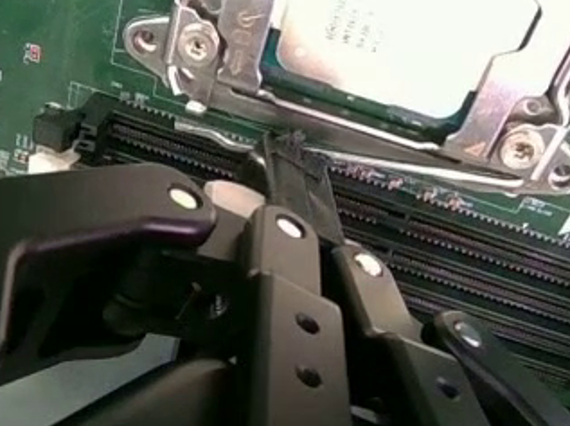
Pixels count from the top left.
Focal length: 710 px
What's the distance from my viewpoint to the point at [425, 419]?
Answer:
Roughly 8.8 cm.
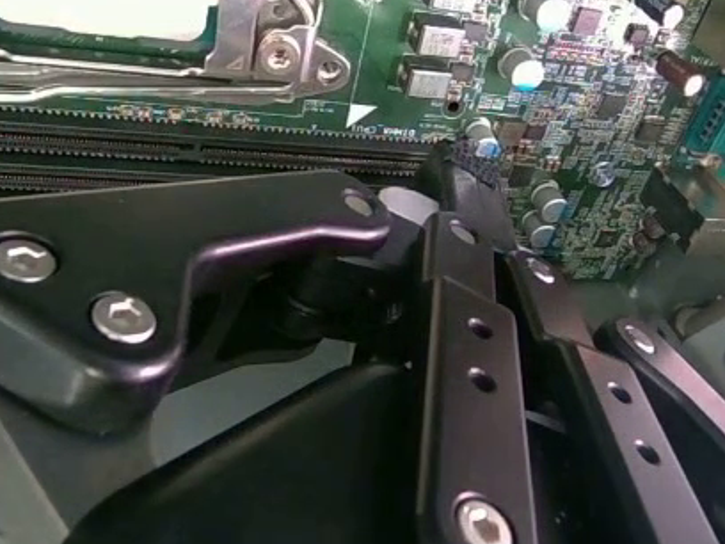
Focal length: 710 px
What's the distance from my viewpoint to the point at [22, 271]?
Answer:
Roughly 7.3 cm.
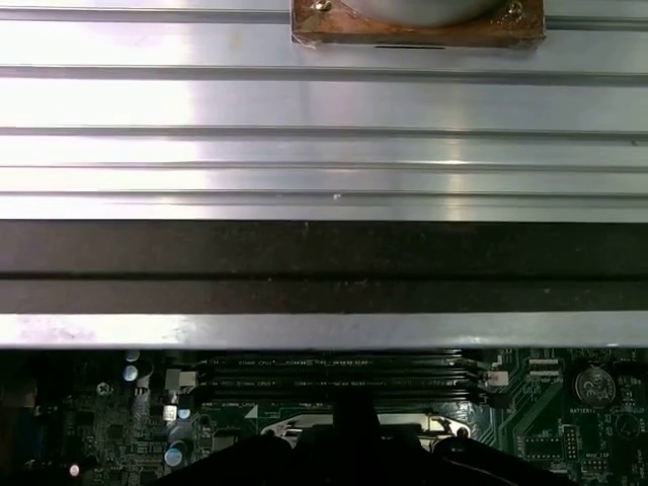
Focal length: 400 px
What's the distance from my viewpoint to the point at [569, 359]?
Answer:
Roughly 20.2 cm.
